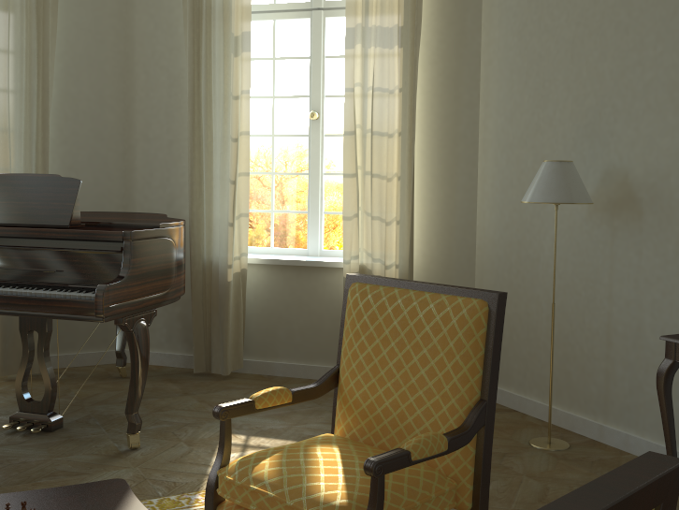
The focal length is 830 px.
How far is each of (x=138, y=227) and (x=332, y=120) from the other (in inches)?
85.6

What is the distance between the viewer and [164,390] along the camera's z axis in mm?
5614

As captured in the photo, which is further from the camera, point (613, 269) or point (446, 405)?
point (613, 269)

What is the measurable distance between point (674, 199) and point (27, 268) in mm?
3345

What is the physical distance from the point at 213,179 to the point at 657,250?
3106 mm

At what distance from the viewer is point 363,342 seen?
284 centimetres

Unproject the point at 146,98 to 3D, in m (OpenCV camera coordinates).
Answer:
(-1.46, -1.18, 6.25)

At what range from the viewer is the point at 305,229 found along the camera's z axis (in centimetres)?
629

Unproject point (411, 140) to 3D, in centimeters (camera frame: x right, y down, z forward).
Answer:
(48, -76, 553)

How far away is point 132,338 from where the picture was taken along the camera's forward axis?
14.0 ft

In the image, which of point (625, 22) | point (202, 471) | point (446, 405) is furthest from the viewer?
point (625, 22)

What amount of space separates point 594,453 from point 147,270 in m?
2.55

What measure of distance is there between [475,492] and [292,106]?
13.9 ft

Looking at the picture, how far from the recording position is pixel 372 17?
5.54 metres

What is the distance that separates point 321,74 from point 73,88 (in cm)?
184

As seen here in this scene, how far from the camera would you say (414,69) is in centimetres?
547

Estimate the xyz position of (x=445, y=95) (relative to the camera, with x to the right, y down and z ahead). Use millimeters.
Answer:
(719, -1077, 5590)

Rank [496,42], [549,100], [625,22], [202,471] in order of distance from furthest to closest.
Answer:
[496,42]
[549,100]
[625,22]
[202,471]

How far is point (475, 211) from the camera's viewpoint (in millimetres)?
5593

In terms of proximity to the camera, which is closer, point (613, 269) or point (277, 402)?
point (277, 402)

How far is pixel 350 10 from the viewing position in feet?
18.2

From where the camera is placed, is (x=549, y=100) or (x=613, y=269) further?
(x=549, y=100)

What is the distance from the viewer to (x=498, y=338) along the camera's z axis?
2.52 meters
